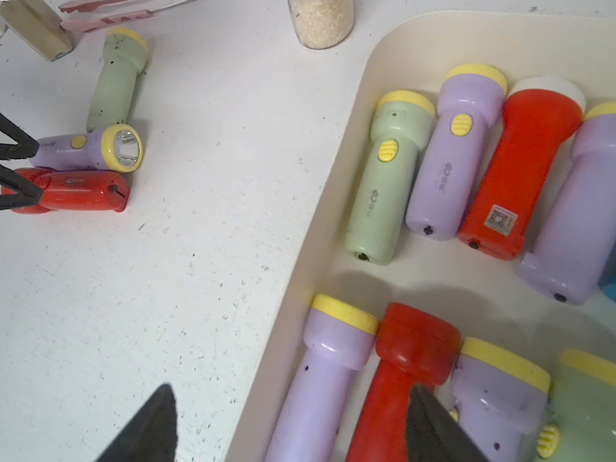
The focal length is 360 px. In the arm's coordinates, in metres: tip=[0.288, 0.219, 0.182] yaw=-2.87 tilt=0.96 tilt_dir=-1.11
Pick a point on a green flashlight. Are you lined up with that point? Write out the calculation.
Green flashlight: at (114, 82)
Going straight down, the gripper lands at: (352, 398)
Offset right in the picture: about -0.237 m
Offset up in the picture: about 0.281 m
Picture right, in the arm's axes = (cos(yaw), sin(yaw)) = (cos(-2.87), sin(-2.87)) = (-0.963, -0.268)
Picture up, in the arm's axes = (-sin(yaw), cos(yaw)) = (0.268, -0.963)
Move = offset right * picture right + offset up * picture up = -0.237 * (-0.963, -0.268) + 0.281 * (0.268, -0.963) = (0.304, -0.207) m
Target = tip + move = (0.288, 0.219) + (0.304, -0.207) = (0.592, 0.012) m
Length of the move = sqrt(0.304^2 + (-0.207)^2) = 0.368 m
Lined up (within 0.02 m)? 0.368 >= 0.02, so no
